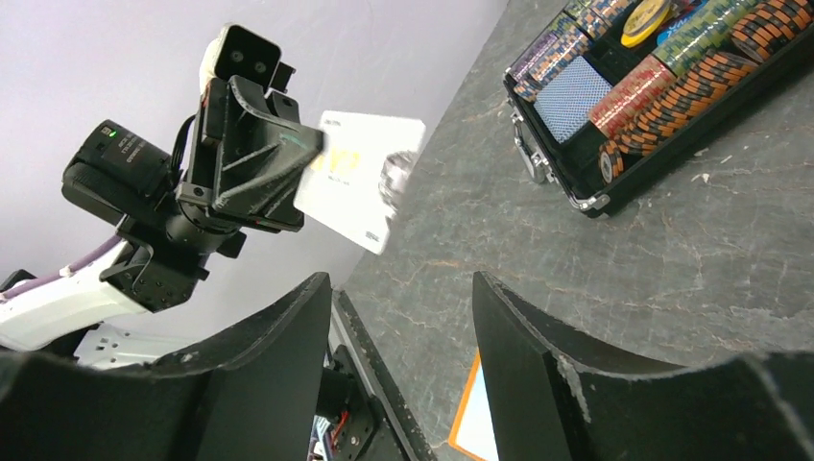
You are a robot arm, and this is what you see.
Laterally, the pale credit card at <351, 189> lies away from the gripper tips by 2.2 cm left.
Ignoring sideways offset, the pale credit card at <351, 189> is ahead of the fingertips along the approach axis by 5.0 cm.
